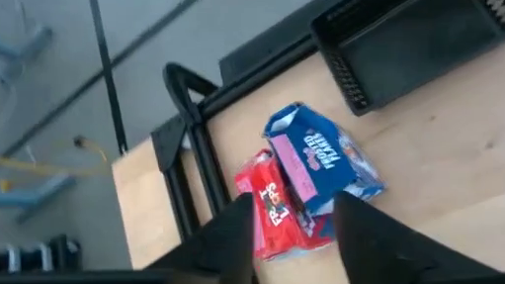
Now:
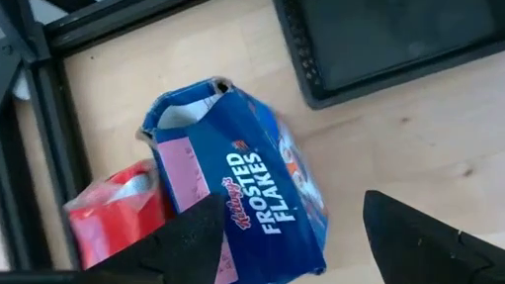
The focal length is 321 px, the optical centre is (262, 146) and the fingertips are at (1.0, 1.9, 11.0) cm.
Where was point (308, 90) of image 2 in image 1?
[353, 106]
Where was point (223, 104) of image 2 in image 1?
[300, 112]
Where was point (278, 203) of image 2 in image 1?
[331, 152]
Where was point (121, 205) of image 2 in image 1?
[259, 165]
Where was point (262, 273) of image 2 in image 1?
[327, 188]
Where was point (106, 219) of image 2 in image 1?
[252, 175]
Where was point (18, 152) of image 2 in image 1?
[184, 183]
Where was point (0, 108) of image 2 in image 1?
[175, 156]
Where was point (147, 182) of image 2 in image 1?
[269, 155]
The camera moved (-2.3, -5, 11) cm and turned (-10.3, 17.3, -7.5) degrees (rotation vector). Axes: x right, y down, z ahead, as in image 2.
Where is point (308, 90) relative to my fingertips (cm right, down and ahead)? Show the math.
Match in image 1: (353, 106)
Lens distortion: small
Corrected for the turn = (353, 106) rotated by (10.3, -17.3, 7.5) degrees = (263, 54)
Disparity in x = 263 - 308 = -45 px
Pixels from centre = 263 - 262 = 1 px
Depth = (focal length * move right - pixels from centre * move ahead) / disparity = (321 * (-2.3) - 1 * 11) / (-45) = (-738.3 - 11) / (-45) = -749.3 / (-45) = 16.7 cm
Right of the camera = (x - centre x) * depth / focal length = (308 - 262) * 16.7 / 321 = 2.4 cm
Down from the camera = (y - centre y) * depth / focal length = (90 - 146) * 16.7 / 321 = -2.9 cm
From the fingertips = (right, down, depth) - fingertips = (2.4, -2.9, 16.7) - (1.0, 1.9, 11.0) = (1.4, -4.8, 5.7) cm
Between the fingers? no
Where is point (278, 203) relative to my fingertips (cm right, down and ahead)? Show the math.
Match in image 1: (331, 152)
Lens distortion: small
Corrected for the turn = (331, 152) rotated by (10.3, -17.3, 7.5) degrees = (236, 97)
Disparity in y = 97 - 203 = -106 px
Pixels from centre = 97 - 146 = -49 px
Depth = (focal length * move down - pixels from centre * move ahead) / disparity = (321 * (-5) - (-49) * 11) / (-106) = (-1605 - (-539)) / (-106) = -1066 / (-106) = 10.1 cm
Right of the camera = (x - centre x) * depth / focal length = (278 - 262) * 10.1 / 321 = 0.5 cm
Down from the camera = (y - centre y) * depth / focal length = (203 - 146) * 10.1 / 321 = 1.8 cm
From the fingertips = (right, down, depth) - fingertips = (0.5, 1.8, 10.1) - (1.0, 1.9, 11.0) = (-0.5, -0.1, -0.9) cm
Between the fingers? yes
